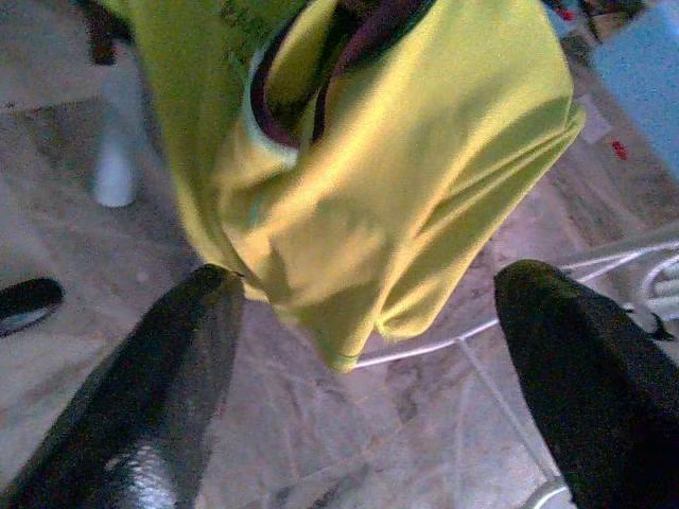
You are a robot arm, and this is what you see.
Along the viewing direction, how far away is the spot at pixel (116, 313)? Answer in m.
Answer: 0.718
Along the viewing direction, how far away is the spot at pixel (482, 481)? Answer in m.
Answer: 0.884
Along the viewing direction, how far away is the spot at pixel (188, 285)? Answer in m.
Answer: 0.084
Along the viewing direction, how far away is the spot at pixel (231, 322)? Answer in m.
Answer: 0.091
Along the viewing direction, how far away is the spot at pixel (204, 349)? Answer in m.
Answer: 0.075
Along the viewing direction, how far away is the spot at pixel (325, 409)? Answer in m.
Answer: 0.807
